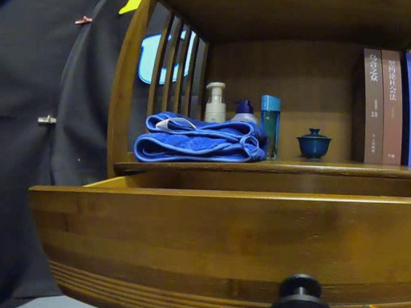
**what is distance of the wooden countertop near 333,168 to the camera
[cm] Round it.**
27 cm

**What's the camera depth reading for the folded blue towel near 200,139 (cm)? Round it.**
35 cm

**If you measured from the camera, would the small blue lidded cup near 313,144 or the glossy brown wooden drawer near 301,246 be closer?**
The glossy brown wooden drawer

